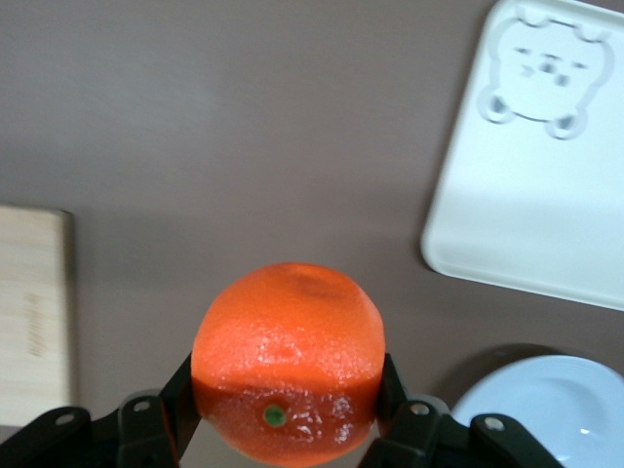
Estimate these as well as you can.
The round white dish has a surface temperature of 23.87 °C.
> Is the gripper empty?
No, it's holding something.
> Seen from the camera, which is farther off, the orange at pixel [288, 350] or the point at [512, 348]?
point at [512, 348]
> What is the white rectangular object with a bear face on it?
It looks like a white tray or board.
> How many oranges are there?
There is one orange.
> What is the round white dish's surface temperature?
23.87 °C
